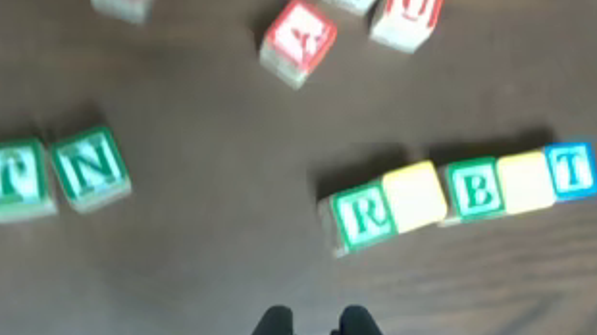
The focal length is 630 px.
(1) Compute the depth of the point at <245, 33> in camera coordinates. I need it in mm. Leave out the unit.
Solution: 358
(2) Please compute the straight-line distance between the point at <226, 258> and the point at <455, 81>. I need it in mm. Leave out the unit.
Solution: 173
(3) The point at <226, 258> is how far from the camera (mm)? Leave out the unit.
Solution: 336
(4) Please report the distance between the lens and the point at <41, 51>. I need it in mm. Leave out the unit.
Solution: 334
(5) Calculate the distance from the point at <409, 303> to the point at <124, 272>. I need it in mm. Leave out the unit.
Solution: 154
